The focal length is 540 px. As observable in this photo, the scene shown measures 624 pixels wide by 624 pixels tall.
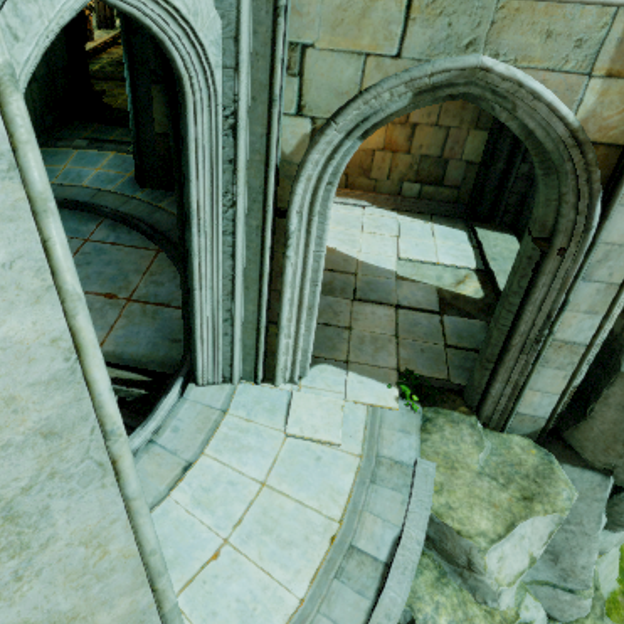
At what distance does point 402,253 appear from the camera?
11524 mm

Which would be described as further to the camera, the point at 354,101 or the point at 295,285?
the point at 295,285

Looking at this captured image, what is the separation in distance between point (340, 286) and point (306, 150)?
4.78 m

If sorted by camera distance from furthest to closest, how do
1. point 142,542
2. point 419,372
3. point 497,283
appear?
point 497,283 → point 419,372 → point 142,542

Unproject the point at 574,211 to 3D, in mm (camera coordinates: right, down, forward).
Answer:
(2850, -1149, 6174)

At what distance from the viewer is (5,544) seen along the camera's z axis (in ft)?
6.97

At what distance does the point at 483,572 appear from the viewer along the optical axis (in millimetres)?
7243

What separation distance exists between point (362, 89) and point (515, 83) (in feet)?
4.80

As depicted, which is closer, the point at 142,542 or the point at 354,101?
the point at 142,542

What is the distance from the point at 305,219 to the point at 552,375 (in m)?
3.91

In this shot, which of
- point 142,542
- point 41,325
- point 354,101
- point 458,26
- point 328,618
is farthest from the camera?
point 328,618

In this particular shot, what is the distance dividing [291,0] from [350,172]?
25.5 feet

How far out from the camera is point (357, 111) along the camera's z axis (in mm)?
5593

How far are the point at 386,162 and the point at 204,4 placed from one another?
8.25 metres

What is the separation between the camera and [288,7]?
500cm

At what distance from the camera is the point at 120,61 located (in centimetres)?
2431

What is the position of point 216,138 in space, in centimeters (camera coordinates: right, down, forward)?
(-107, -193, 569)

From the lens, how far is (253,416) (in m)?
8.01

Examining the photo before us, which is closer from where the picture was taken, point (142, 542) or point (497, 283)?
point (142, 542)

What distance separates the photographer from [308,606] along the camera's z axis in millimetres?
6271

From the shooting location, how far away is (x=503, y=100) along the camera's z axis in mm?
5413

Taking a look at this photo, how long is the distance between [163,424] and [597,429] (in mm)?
5987

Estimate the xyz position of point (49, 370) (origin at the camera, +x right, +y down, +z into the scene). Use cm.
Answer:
(-106, 23, 210)
